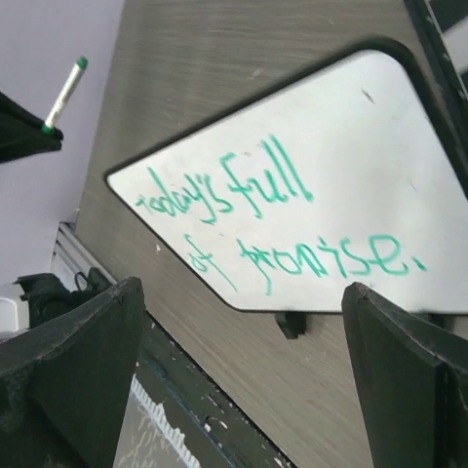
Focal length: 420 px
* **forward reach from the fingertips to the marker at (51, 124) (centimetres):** 34
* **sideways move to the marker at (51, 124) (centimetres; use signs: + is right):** -23
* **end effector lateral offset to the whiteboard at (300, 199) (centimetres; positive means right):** +4
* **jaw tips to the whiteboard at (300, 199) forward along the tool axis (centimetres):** 12
